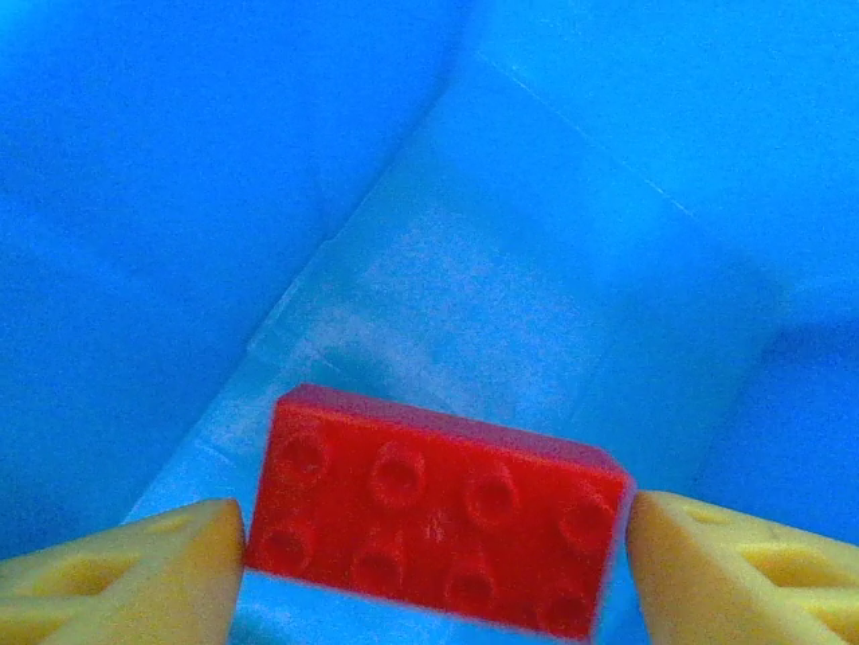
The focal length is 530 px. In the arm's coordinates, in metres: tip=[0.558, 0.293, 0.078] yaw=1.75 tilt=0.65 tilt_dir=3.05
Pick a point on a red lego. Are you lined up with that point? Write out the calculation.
Red lego: pixel (389, 500)
Spot straight below the gripper: (437, 521)
Gap right in the picture: about -0.009 m
Gap up in the picture: about 0.005 m
Picture right, in the arm's axes = (cos(yaw), sin(yaw)) = (cos(1.75), sin(1.75)) = (-0.178, 0.984)
Picture up, in the arm's axes = (-sin(yaw), cos(yaw)) = (-0.984, -0.178)
Move = gap right * picture right + gap up * picture up = -0.009 * (-0.178, 0.984) + 0.005 * (-0.984, -0.178) = (-0.003, -0.010) m
Target = tip + move = (0.558, 0.293) + (-0.003, -0.010) = (0.555, 0.283) m
Length of the move = sqrt((-0.003)^2 + (-0.010)^2) = 0.010 m
Lined up (within 0.02 m)? 0.010 < 0.02, so yes
